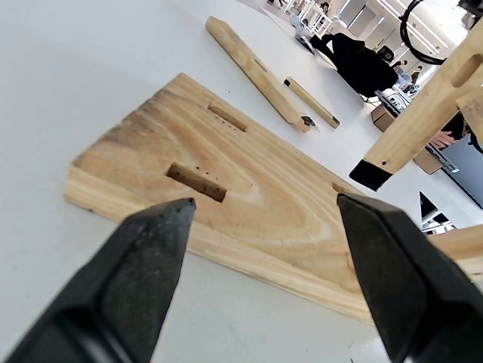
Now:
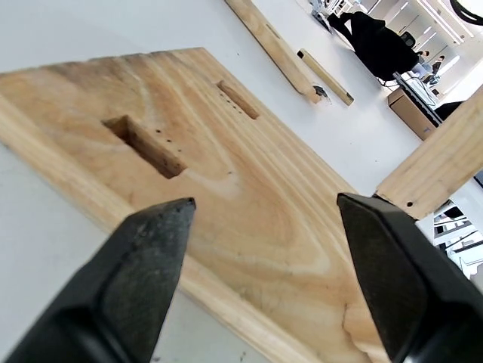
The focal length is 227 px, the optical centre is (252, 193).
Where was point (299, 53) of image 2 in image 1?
[286, 81]
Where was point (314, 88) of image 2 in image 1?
[302, 118]
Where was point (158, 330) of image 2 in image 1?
on the gripper
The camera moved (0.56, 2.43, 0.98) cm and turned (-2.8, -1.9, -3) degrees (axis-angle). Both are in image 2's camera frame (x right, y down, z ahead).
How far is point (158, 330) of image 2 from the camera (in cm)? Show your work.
Match in image 1: it moves with the camera, so can't triangulate
Depth ≈ 7.1 cm
